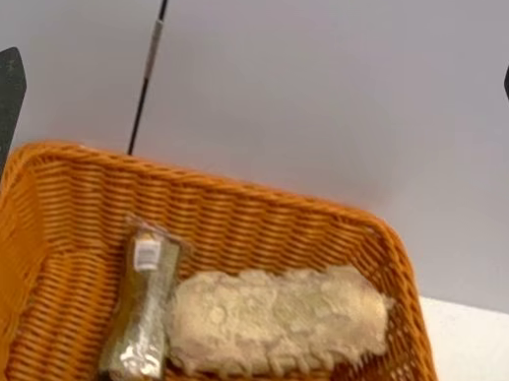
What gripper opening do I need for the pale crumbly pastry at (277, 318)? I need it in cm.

6.5 cm

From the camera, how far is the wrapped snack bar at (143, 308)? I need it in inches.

16.3 in

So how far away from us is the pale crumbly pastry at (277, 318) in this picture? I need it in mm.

422 mm

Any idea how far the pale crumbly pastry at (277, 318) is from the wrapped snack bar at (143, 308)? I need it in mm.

88 mm

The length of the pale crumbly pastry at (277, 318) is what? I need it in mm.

144 mm

